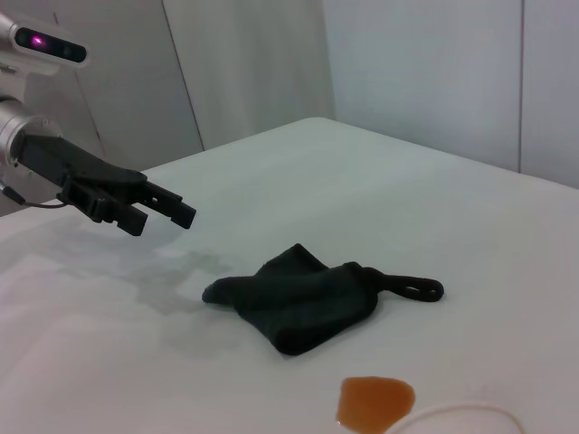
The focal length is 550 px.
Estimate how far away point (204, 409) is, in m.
0.348
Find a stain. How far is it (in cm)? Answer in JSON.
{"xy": [375, 400], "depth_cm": 33.3}
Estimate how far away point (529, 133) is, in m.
0.592
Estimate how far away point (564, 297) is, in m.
0.396
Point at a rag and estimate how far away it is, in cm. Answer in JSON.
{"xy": [303, 299], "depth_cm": 41.8}
